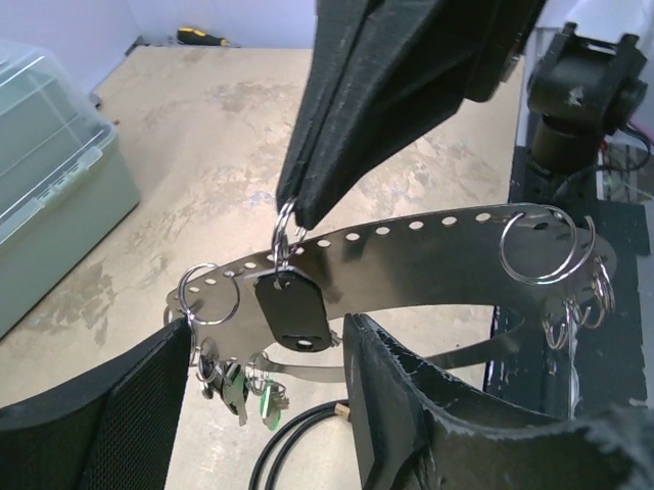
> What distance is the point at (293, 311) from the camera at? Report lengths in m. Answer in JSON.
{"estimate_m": 0.153}
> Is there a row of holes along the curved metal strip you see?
Yes, a row of round holes runs along its upper edge.
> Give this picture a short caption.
Gripper at a metal key rack
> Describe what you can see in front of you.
Black gripper fingers are around a black tag on metal rings, beside a curved metal strip with holes and more rings hanging from it, above a worn beige surface.
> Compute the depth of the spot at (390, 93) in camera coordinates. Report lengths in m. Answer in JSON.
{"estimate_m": 0.129}
